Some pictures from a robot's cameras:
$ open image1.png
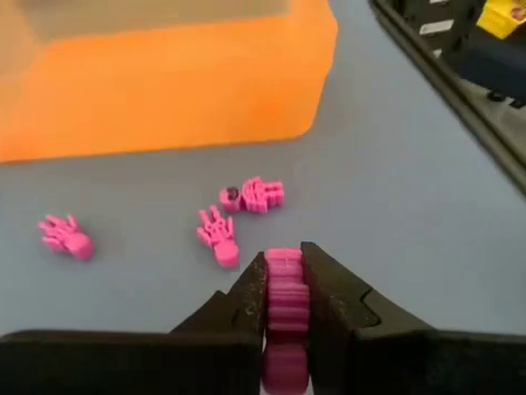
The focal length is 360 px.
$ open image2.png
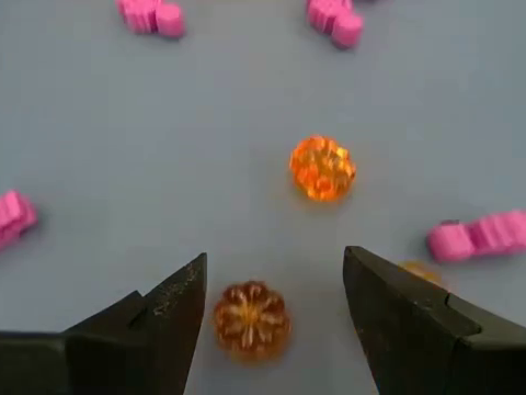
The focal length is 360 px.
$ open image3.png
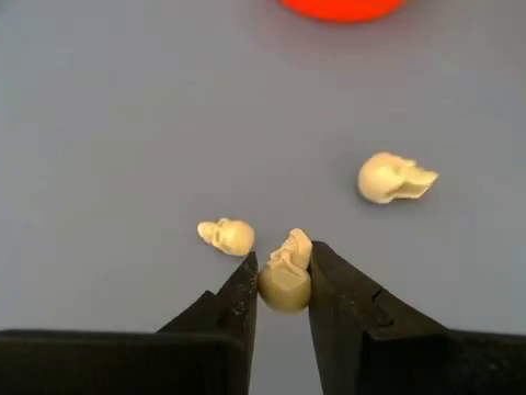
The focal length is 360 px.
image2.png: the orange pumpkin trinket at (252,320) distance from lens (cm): 10.3
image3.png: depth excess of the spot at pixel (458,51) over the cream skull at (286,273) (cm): 11.3
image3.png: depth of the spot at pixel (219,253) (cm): 15.9
